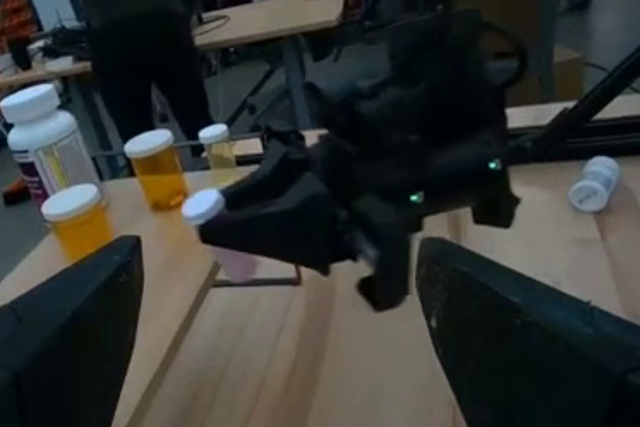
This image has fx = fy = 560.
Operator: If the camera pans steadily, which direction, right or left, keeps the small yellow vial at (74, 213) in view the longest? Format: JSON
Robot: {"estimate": "left"}
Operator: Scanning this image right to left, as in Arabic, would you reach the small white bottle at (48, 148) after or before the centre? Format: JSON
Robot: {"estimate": "after"}
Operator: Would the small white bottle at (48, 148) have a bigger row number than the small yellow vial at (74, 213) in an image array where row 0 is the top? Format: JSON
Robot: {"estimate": "no"}
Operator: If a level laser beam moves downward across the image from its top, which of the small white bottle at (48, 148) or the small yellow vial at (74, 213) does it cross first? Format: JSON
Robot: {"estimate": "the small white bottle"}
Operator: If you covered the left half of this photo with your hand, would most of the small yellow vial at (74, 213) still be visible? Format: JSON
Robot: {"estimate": "no"}
